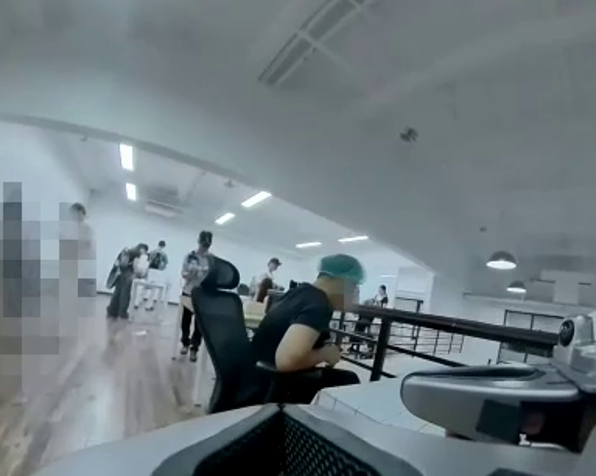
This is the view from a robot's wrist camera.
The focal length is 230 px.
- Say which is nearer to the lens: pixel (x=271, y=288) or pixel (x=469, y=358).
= pixel (x=271, y=288)
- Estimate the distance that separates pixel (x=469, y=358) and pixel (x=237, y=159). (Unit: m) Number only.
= 7.39
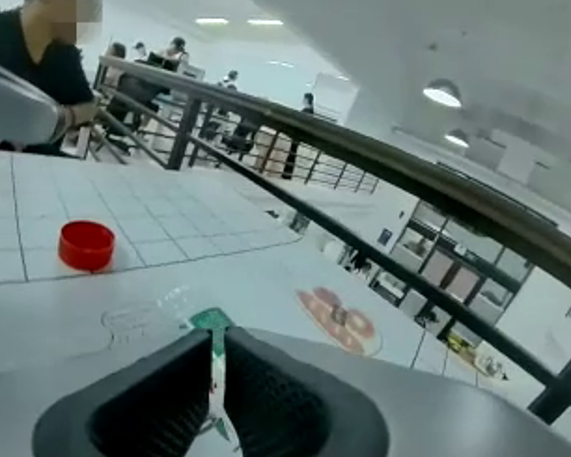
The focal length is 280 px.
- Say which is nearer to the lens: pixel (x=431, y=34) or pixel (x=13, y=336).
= pixel (x=13, y=336)
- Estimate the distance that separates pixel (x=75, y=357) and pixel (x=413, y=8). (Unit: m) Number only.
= 4.71
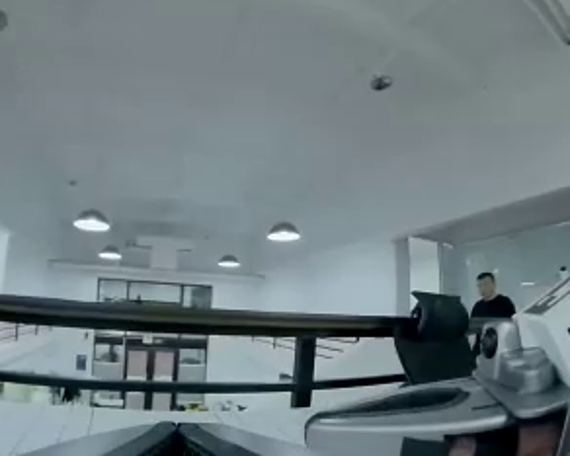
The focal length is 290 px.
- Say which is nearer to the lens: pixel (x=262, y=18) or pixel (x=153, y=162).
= pixel (x=262, y=18)
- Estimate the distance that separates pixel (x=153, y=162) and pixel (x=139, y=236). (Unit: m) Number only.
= 2.31
